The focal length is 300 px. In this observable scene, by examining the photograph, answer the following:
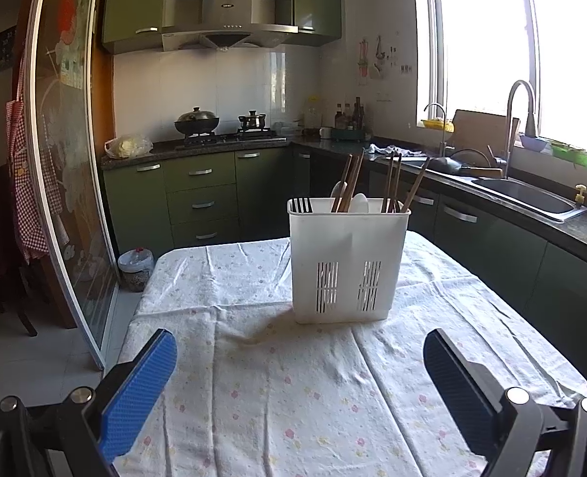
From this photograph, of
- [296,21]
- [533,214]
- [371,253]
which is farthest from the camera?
[296,21]

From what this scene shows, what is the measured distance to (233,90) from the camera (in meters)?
2.19

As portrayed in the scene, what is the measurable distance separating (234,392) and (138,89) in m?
2.38

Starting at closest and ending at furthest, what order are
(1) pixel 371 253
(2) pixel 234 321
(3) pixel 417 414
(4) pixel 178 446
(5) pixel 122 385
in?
(5) pixel 122 385, (4) pixel 178 446, (3) pixel 417 414, (1) pixel 371 253, (2) pixel 234 321

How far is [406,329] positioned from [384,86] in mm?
1866

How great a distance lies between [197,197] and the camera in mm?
1878

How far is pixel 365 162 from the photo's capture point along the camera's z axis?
1.24m

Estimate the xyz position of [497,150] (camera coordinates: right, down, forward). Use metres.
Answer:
(0.886, -0.393, 1.050)

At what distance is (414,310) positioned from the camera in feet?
1.35

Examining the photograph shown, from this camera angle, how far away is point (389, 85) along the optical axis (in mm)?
1717

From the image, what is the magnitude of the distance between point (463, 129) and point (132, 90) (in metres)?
2.26

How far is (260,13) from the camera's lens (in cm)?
196.8

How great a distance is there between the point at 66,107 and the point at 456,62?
205.5 cm

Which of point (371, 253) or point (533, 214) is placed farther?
point (533, 214)

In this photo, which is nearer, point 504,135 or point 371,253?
point 371,253

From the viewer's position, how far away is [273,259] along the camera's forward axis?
564 millimetres

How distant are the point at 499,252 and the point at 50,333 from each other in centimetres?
210.9

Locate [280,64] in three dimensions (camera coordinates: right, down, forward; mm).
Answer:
(-119, -1471, 2240)

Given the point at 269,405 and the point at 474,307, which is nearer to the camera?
the point at 269,405

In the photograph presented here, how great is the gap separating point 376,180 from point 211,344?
102.0cm

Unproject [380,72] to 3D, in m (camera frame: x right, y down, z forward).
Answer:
(0.581, -1.138, 1.761)

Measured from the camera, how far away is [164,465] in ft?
0.64

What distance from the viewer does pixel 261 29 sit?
1668mm
